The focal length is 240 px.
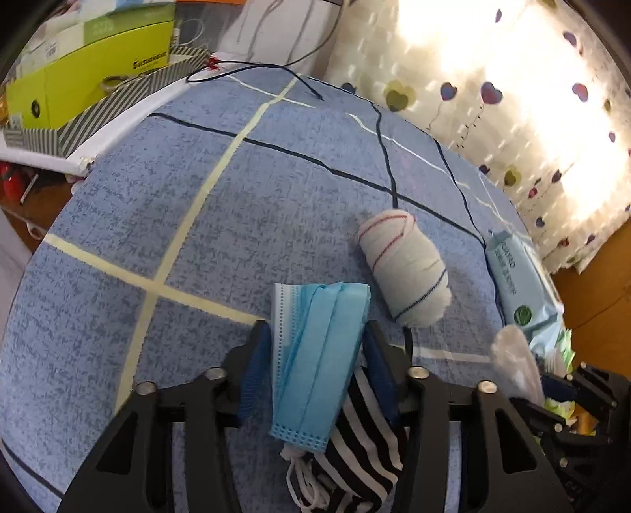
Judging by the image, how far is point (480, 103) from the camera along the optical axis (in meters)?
0.413

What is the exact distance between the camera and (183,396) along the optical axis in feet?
0.215

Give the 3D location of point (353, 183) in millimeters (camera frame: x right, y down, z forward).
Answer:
(38, -78, 222)

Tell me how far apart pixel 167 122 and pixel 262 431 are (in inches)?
10.32

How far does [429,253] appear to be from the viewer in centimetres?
14.8

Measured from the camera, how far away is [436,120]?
433 mm

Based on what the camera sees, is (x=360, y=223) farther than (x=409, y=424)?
Yes

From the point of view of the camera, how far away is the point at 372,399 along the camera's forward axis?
9.7 cm

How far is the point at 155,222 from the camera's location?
13.0 centimetres

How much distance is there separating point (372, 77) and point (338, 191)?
0.393 m

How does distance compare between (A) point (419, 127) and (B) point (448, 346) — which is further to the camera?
(A) point (419, 127)

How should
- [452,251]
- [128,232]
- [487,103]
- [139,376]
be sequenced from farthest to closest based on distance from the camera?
1. [487,103]
2. [452,251]
3. [128,232]
4. [139,376]

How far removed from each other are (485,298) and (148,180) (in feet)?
1.115

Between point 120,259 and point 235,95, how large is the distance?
0.247 m

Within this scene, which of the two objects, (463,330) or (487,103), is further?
(487,103)

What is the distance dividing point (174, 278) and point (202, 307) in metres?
0.024

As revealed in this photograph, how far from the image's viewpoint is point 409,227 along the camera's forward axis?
0.154 m

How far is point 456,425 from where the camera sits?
134 mm

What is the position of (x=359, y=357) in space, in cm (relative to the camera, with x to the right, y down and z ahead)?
(2.3, 4.6, 11.3)

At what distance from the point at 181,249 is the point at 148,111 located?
0.709 feet

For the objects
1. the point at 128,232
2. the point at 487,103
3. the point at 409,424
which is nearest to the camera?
the point at 409,424

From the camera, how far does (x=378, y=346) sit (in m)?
0.095

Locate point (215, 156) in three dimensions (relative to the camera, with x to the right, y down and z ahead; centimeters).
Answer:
(-8.1, -9.0, 17.6)
